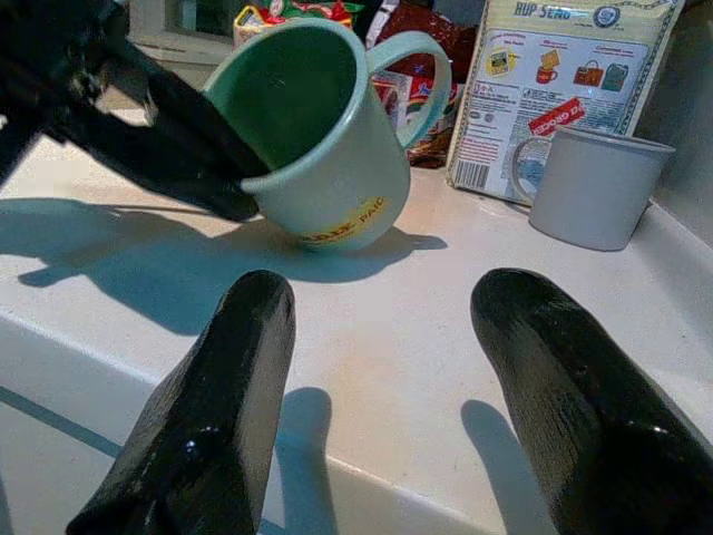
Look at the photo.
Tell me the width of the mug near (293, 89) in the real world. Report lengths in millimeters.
100 mm

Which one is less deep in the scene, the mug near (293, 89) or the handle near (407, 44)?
the handle

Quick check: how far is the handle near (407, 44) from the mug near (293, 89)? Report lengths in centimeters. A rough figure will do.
7 cm

